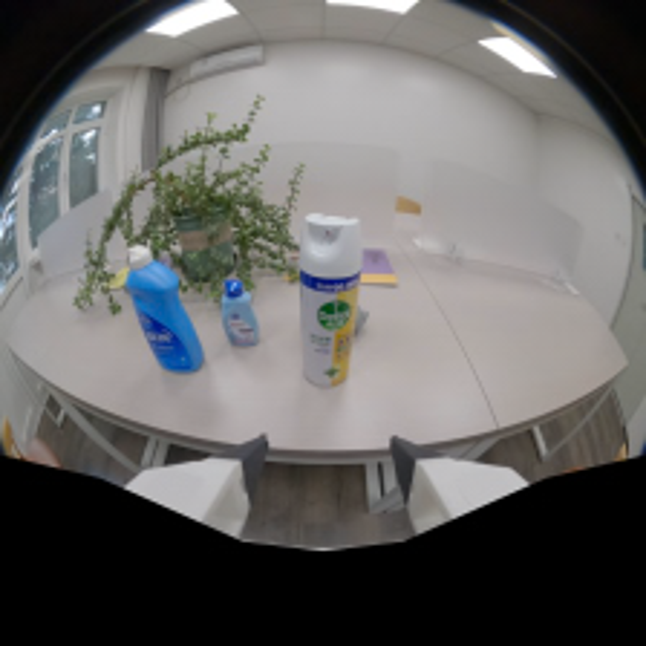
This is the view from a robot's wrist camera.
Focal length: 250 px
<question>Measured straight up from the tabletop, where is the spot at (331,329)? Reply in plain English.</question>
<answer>It's 10.2 centimeters up.</answer>
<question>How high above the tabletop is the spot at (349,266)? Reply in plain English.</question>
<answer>It's 17.4 centimeters up.</answer>
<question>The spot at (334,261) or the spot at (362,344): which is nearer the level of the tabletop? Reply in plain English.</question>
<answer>It's the spot at (362,344).</answer>
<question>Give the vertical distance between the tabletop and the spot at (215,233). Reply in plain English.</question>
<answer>It's 12.2 centimeters up.</answer>
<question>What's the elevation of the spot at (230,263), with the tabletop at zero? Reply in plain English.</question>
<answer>It's 4.6 centimeters up.</answer>
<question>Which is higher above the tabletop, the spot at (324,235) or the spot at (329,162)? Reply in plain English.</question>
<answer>It's the spot at (329,162).</answer>
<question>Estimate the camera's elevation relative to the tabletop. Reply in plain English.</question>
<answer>It's 27.8 centimeters up.</answer>
